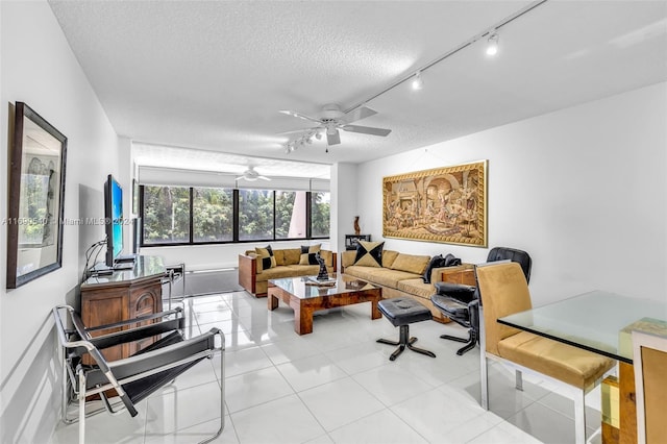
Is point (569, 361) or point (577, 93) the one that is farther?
point (577, 93)

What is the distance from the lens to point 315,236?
10.2 m

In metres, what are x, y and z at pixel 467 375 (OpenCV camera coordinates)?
(1.16, 1.33, 2.67)

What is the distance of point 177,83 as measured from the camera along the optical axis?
9.30ft

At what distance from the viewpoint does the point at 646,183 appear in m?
2.93

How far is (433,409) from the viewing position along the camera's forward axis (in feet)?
7.25

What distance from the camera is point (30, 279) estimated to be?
1492 mm

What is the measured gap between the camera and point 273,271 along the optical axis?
18.1 feet

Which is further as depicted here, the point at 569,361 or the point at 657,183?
the point at 657,183

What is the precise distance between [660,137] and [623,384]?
264 cm

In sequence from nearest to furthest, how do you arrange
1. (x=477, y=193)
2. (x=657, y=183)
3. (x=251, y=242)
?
(x=657, y=183) < (x=477, y=193) < (x=251, y=242)

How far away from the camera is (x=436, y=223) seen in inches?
202

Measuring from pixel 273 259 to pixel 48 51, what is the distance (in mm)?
4440

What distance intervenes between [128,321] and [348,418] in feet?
5.65

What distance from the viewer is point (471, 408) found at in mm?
2213

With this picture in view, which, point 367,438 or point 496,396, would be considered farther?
point 496,396

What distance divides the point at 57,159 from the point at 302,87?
193 cm

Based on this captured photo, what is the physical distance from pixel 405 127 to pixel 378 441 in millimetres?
3583

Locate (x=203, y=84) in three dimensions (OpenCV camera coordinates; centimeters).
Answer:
(-120, -127, 286)

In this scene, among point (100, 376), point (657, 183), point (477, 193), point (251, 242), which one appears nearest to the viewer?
point (100, 376)

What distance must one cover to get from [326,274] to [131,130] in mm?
3465

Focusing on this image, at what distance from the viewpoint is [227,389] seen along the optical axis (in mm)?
2469

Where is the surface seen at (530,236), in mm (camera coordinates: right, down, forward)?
(2473, 176, 3857)
